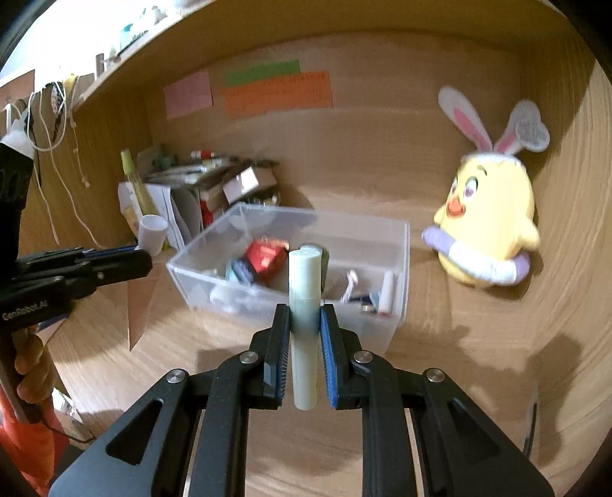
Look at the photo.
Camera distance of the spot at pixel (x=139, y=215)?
368 millimetres
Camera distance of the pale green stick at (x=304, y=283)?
112 millimetres
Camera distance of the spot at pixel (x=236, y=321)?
269 millimetres
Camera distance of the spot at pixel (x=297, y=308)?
115 millimetres
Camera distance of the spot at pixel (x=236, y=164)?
406 millimetres
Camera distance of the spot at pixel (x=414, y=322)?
241 millimetres
